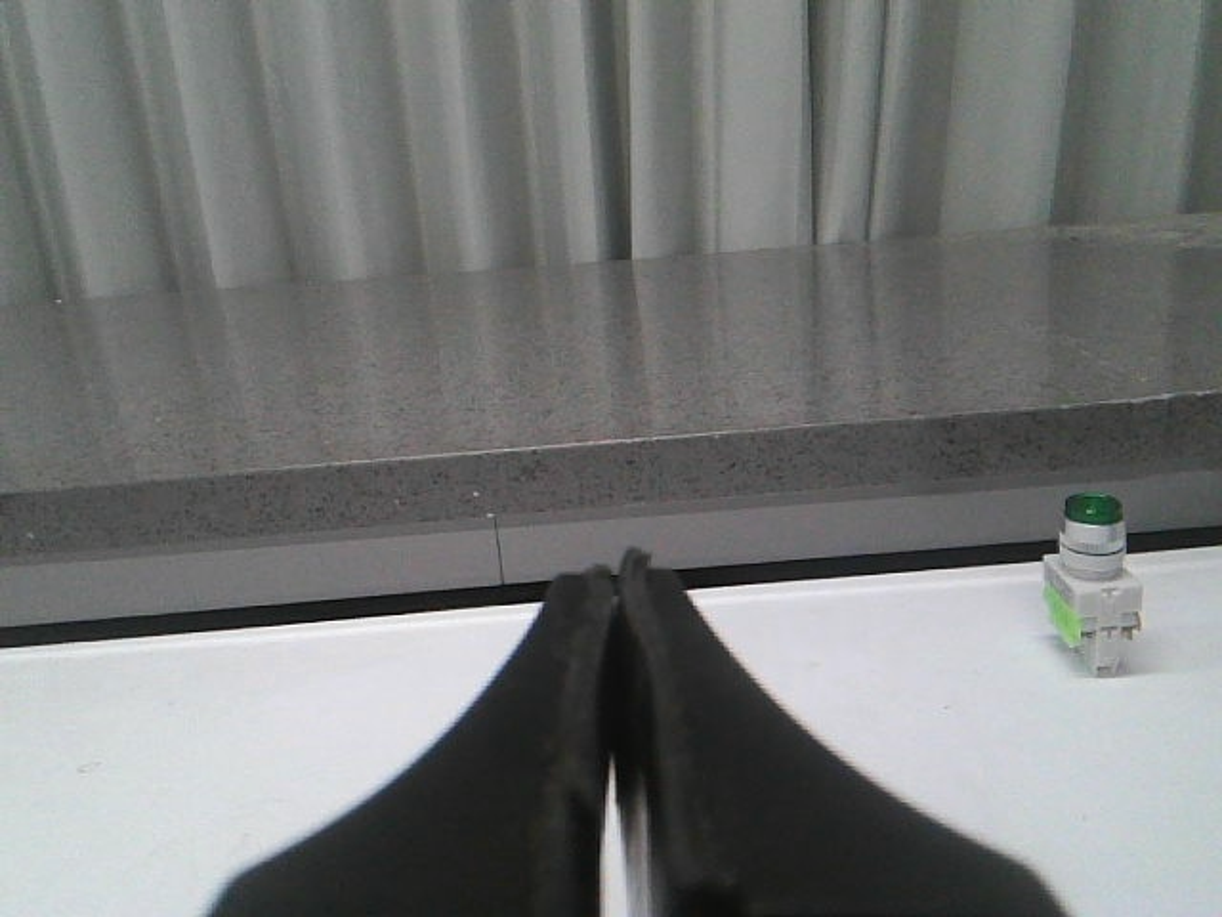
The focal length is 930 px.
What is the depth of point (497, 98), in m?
1.066
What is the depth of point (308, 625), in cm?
54.0
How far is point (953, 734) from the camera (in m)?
0.411
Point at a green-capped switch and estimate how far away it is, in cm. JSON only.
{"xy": [1093, 608], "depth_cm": 42.7}
